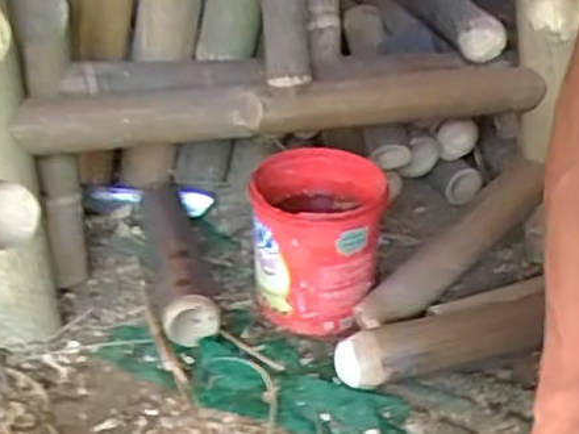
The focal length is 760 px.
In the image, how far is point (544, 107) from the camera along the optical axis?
0.878m

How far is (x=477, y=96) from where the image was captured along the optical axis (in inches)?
33.82

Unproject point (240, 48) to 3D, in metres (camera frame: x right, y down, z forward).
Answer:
(-0.060, -0.205, 0.919)

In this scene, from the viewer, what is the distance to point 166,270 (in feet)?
2.574

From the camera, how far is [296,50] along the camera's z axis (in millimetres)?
809

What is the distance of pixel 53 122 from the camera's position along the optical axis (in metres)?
0.721

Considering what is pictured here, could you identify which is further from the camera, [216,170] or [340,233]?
[216,170]

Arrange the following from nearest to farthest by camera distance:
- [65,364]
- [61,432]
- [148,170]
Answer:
[61,432]
[65,364]
[148,170]

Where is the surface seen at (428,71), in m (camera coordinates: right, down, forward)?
(0.158, -0.165, 0.856)

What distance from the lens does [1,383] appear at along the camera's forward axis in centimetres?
72.5

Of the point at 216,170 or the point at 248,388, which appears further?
the point at 216,170

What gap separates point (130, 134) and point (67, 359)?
0.231 metres

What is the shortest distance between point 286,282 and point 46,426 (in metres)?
0.259

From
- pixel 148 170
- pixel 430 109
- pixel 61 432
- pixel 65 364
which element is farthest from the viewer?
pixel 148 170

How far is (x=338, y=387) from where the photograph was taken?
27.56 inches

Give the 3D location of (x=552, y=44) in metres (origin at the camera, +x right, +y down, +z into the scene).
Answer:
(0.315, -0.208, 0.897)

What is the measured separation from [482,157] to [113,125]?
54.7 centimetres

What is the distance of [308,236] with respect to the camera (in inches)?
28.79

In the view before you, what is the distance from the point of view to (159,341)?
76.2 cm

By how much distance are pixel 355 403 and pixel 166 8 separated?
1.540 feet

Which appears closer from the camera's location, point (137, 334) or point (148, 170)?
point (137, 334)

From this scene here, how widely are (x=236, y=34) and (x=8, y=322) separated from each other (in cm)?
40.4

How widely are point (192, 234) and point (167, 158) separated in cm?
12.4
